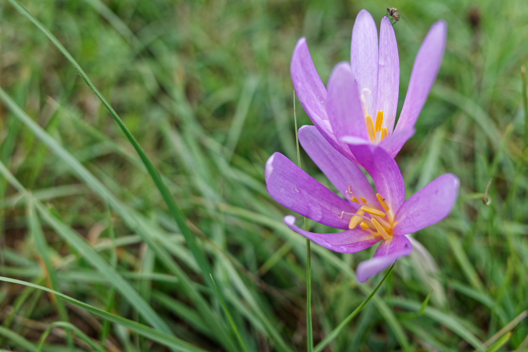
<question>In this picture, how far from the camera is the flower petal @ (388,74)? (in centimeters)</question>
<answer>17.1 centimeters from the camera.</answer>
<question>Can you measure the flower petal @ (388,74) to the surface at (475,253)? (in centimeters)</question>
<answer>Around 13.4 centimeters, point to point.</answer>
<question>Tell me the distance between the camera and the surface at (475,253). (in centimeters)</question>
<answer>25.5 centimeters from the camera.</answer>
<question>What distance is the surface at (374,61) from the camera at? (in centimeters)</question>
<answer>Roughly 17.5 centimeters.</answer>
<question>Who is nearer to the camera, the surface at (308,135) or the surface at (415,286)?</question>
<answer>The surface at (308,135) is in front.</answer>
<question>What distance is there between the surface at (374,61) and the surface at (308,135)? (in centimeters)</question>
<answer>Straight line: 3.7 centimeters.</answer>
